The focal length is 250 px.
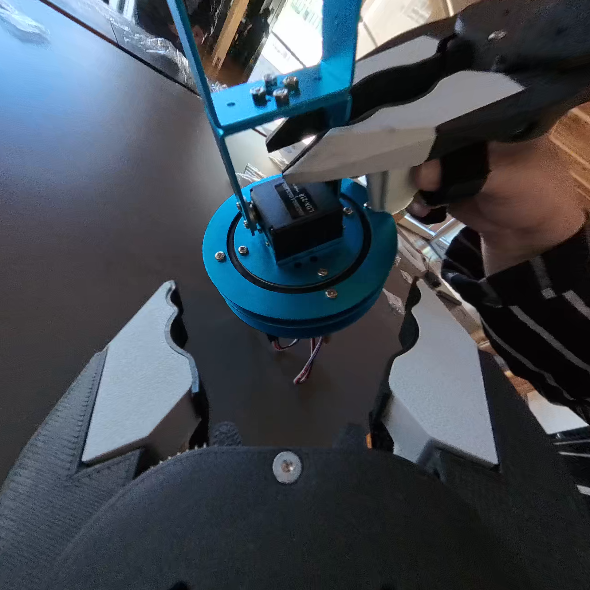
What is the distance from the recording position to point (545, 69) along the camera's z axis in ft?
0.341

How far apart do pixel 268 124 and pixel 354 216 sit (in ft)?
2.052

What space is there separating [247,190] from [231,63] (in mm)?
4220

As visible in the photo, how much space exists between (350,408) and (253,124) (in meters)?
0.221

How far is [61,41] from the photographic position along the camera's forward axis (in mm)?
275

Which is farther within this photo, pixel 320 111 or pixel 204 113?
pixel 204 113

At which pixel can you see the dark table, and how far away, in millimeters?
(80,223), 165 millimeters

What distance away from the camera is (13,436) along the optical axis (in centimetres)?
9.7

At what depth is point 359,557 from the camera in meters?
0.040

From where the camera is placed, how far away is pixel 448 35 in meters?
0.128

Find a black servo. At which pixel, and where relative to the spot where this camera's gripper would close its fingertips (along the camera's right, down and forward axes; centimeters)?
(296, 223), offset (0.2, -2.2, -2.8)

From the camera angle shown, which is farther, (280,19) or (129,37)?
(280,19)

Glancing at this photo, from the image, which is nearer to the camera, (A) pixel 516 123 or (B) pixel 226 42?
(A) pixel 516 123

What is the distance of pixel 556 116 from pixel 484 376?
115 mm

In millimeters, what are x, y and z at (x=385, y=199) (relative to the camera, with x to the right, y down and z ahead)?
(50, -53, 139)

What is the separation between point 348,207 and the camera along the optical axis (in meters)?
0.159

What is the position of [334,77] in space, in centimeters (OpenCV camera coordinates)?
(1.6, -8.5, 9.7)

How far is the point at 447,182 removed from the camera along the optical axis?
0.121m

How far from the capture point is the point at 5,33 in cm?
22.7
